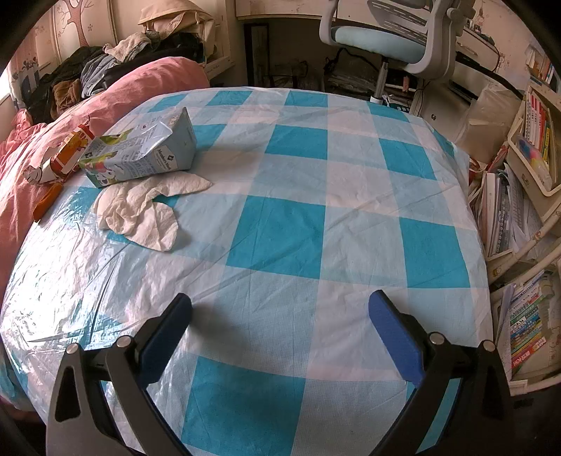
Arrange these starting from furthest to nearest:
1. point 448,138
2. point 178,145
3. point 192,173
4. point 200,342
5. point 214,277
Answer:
point 448,138 > point 192,173 > point 178,145 > point 214,277 > point 200,342

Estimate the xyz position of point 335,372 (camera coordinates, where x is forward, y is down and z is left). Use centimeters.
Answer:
(8.8, 6.7, -2.7)

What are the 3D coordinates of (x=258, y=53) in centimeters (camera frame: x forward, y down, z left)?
(91.5, -105.2, 12.6)

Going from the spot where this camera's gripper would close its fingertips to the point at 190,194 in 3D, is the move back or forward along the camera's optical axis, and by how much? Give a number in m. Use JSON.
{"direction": "forward", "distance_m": 0.026}

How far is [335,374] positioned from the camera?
8.8 cm

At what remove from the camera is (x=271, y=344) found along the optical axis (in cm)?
9.8

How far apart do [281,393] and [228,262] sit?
78 millimetres

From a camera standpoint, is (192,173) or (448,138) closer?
(192,173)

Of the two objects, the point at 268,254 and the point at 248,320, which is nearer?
the point at 248,320

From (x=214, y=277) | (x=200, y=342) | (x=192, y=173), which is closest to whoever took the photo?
(x=200, y=342)

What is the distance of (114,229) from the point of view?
133 mm

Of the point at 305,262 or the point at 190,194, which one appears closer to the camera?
the point at 305,262

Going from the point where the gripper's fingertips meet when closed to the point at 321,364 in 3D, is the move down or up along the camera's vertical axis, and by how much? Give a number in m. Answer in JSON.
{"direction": "down", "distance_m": 0.027}

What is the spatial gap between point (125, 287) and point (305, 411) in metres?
0.129

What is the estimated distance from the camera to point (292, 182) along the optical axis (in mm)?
159

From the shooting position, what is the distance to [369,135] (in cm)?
19.9

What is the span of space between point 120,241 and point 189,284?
0.075 m

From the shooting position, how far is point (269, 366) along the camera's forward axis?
92 millimetres

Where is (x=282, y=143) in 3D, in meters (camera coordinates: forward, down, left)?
(0.189, -0.086, -0.001)

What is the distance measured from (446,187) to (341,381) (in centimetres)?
19.1

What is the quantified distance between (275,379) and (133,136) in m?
0.226

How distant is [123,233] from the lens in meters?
0.132

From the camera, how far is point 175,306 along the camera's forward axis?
0.297ft

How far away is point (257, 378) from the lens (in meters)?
0.088

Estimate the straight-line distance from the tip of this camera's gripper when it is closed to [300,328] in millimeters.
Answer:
30

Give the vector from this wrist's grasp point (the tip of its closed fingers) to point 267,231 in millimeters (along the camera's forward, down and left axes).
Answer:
(6, -39, 10)

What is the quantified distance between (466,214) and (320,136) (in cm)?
15.9
